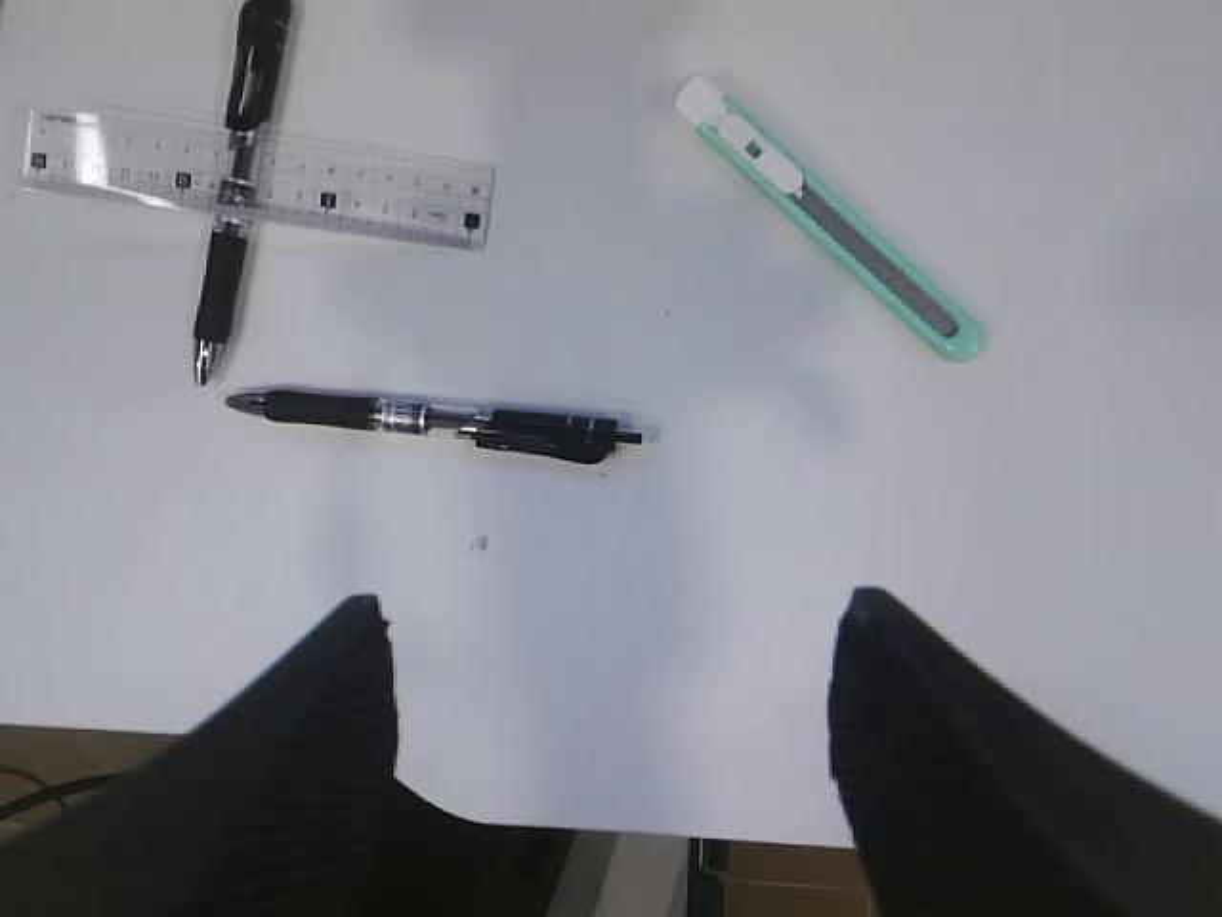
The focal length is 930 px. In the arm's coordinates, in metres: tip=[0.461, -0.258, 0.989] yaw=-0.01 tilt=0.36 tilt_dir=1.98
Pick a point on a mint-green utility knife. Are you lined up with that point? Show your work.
Mint-green utility knife: at (718, 119)
Going straight down, the gripper lands at: (684, 438)
Gap right in the picture ≈ 0.011 m
Gap up in the picture ≈ 0.105 m
Picture right, in the arm's axes = (cos(yaw), sin(yaw)) = (cos(-0.01), sin(-0.01)) = (1.000, -0.010)
Picture up, in the arm's axes = (-sin(yaw), cos(yaw)) = (0.010, 1.000)
Move = gap right * picture right + gap up * picture up = 0.011 * (1.000, -0.010) + 0.105 * (0.010, 1.000) = (0.012, 0.105) m
Target = tip + move = (0.461, -0.258) + (0.012, 0.105) = (0.473, -0.153) m
Distance to move = sqrt(0.012^2 + 0.105^2) = 0.106 m
Lined up (within 0.02 m)? 0.106 >= 0.02, so no
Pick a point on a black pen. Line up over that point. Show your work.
Black pen: at (554, 434)
Going straight down, the gripper lands at: (684, 438)
Gap right in the picture ≈ -0.043 m
Gap up in the picture ≈ 0.003 m
Picture right, in the arm's axes = (cos(yaw), sin(yaw)) = (cos(-0.01), sin(-0.01)) = (1.000, -0.010)
Picture up, in the arm's axes = (-sin(yaw), cos(yaw)) = (0.010, 1.000)
Move = gap right * picture right + gap up * picture up = -0.043 * (1.000, -0.010) + 0.003 * (0.010, 1.000) = (-0.043, 0.003) m
Target = tip + move = (0.461, -0.258) + (-0.043, 0.003) = (0.418, -0.255) m
Distance to move = sqrt((-0.043)^2 + 0.003^2) = 0.043 m
Lined up before moving (within 0.02 m)? 0.043 >= 0.02, so no
